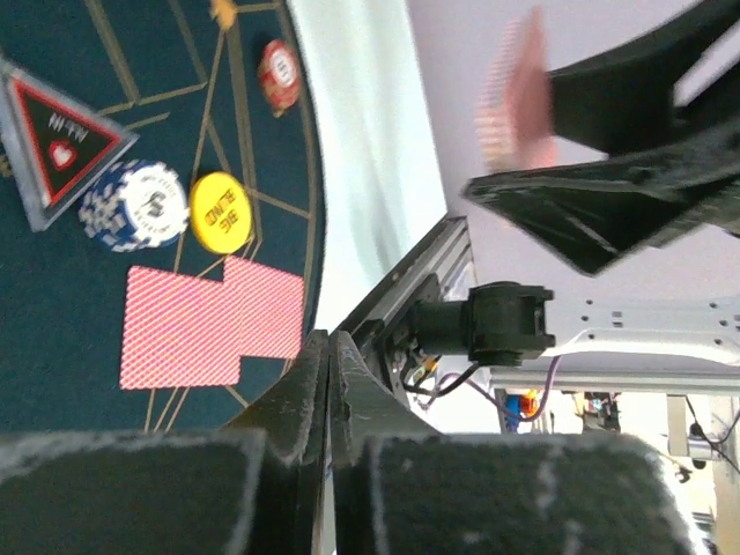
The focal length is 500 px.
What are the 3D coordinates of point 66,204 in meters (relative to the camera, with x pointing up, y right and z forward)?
(0.033, -0.136, 0.212)

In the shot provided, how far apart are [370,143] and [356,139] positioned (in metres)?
0.034

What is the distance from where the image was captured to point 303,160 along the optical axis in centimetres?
40.8

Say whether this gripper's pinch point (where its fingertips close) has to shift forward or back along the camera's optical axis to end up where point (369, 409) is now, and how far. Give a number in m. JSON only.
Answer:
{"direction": "back", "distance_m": 0.063}

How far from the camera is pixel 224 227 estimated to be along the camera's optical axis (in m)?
0.310

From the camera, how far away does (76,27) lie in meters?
0.233

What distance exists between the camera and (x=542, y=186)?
0.238 metres

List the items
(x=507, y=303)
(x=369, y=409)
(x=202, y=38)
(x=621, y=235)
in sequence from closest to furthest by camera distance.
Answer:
1. (x=369, y=409)
2. (x=621, y=235)
3. (x=202, y=38)
4. (x=507, y=303)

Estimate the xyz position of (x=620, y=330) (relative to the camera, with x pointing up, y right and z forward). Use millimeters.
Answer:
(-51, 242, 497)

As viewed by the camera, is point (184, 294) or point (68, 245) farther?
point (184, 294)

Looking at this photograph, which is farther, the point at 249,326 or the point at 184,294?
the point at 249,326

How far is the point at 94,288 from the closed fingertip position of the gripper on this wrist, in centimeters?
14.7

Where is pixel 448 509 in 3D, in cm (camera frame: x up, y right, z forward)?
(-1.4, 0.5, 3.1)

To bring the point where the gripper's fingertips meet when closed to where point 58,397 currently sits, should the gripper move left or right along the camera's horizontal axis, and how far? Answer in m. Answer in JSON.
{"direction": "left", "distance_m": 0.127}

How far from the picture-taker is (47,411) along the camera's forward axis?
207mm

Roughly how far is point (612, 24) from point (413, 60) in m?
0.256

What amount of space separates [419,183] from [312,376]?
0.590 m

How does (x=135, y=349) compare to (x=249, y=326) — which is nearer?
(x=135, y=349)

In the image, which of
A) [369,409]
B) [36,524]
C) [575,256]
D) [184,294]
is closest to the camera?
[36,524]

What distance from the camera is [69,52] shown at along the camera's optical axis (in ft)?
0.750

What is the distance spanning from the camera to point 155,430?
0.257m

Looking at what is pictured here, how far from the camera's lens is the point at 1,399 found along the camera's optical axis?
0.190 m

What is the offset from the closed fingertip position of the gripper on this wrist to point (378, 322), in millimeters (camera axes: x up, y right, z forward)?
(-28, 21, 369)

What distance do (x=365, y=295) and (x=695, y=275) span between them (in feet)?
1.725

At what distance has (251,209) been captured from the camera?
0.344m

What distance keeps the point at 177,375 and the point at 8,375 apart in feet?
0.298

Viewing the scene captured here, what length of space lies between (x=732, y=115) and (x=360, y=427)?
22.4 centimetres
